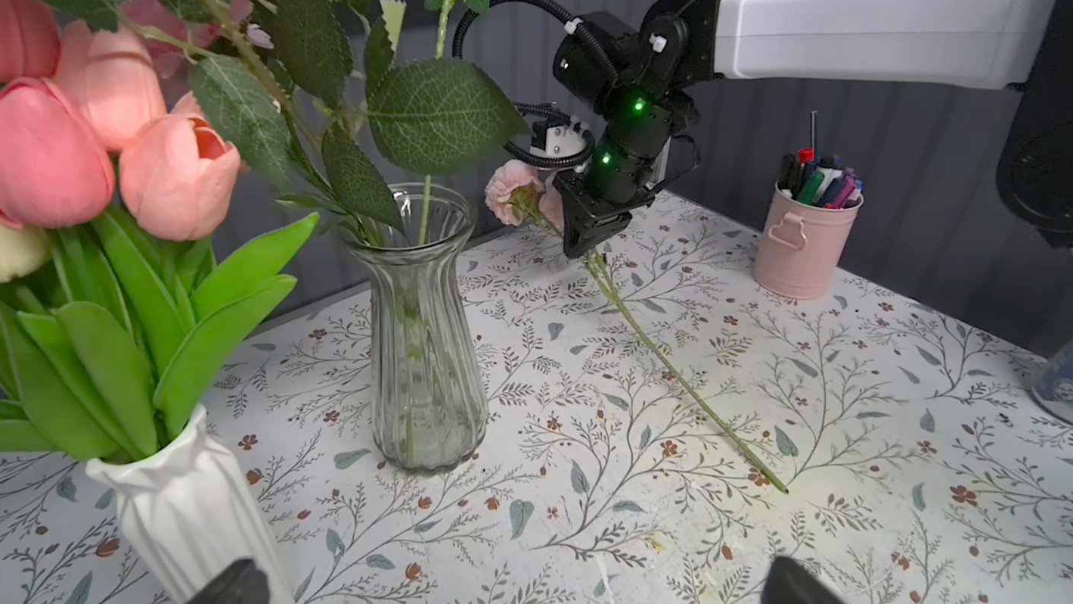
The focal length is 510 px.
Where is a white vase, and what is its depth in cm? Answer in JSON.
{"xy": [189, 513], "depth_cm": 25.3}
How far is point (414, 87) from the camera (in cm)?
19.7
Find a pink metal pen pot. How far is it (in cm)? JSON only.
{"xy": [804, 232], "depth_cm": 58.5}
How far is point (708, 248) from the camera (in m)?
0.726
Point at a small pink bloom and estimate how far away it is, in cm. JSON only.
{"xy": [179, 163], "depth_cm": 17.2}
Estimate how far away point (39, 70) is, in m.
0.174
